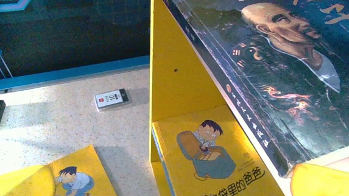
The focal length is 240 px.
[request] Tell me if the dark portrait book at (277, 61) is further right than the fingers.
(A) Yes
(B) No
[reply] A
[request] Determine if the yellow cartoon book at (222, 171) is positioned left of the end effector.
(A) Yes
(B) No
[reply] B
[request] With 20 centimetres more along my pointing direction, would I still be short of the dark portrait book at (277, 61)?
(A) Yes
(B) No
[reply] B
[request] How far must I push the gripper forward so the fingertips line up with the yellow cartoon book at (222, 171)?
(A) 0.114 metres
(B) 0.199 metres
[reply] B
